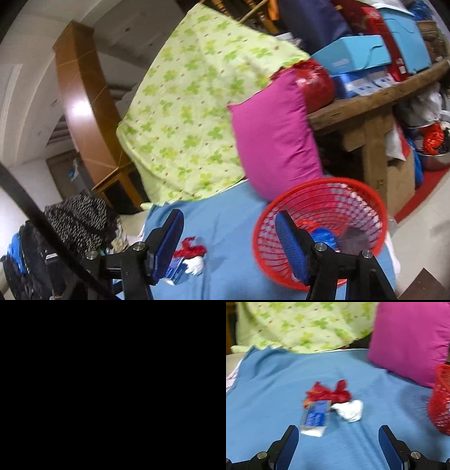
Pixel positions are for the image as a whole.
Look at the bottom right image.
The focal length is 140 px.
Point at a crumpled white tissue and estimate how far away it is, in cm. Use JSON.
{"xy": [349, 410], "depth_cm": 34.2}
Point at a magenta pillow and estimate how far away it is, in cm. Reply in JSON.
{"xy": [413, 337], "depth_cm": 43.0}
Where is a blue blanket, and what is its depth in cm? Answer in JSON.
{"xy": [283, 398], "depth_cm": 45.0}
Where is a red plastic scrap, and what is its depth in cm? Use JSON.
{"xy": [328, 391], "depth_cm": 40.0}
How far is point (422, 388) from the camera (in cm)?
48.8
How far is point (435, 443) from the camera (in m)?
0.290
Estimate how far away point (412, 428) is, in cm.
33.6
